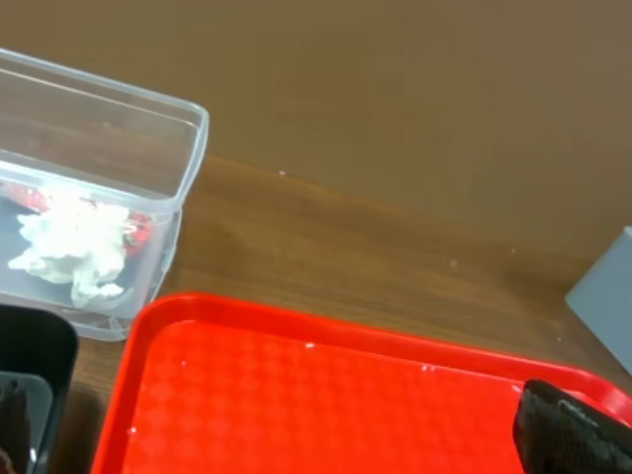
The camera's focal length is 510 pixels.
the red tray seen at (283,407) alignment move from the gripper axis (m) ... 0.005 right, then 0.166 down
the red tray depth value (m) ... 0.314
